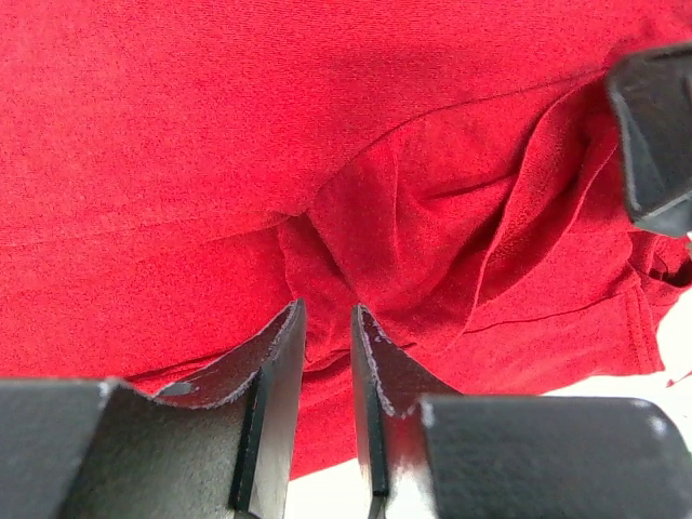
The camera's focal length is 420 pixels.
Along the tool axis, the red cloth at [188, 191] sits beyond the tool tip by 4 cm.
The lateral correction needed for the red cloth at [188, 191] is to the left.
